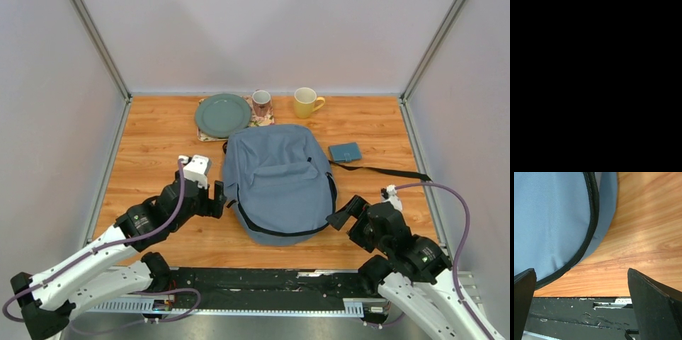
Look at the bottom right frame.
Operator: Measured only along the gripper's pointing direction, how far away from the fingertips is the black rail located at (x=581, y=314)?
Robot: approx. 4 centimetres
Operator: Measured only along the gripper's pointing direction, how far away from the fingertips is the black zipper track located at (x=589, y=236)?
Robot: approx. 5 centimetres
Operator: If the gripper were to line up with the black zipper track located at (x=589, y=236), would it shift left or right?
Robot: right
